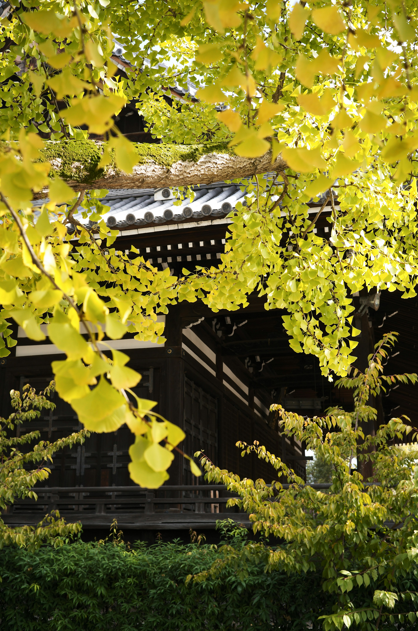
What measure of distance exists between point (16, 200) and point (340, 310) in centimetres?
252

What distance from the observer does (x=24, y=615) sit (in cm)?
507

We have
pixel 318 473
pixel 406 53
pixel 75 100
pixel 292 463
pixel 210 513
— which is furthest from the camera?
pixel 318 473

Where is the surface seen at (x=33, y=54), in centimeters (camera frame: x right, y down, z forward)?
(-113, -167, 344)

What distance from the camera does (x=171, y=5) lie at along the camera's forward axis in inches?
161

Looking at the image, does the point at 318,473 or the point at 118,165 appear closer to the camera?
the point at 118,165

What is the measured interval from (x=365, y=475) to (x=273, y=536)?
128 centimetres

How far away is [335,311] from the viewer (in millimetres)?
3424

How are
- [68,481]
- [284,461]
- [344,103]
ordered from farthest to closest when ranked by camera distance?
[284,461] → [68,481] → [344,103]

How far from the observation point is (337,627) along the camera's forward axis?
3301mm

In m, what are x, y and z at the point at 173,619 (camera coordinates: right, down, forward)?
(-0.31, 2.67, 4.71)

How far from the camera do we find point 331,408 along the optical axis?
428 cm

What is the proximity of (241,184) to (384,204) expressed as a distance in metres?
2.93

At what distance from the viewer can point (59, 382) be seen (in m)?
1.04

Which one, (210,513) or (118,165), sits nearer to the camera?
(118,165)

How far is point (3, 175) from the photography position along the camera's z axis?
1165mm

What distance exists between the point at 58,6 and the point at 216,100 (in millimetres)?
2392

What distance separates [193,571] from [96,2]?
4.38 meters

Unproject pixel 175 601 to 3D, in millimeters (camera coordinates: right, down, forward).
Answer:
(-298, 2542, 4766)

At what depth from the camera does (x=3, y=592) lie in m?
5.11

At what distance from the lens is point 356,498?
358 cm

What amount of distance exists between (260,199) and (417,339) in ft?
17.3

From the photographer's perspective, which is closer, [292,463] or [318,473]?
[292,463]
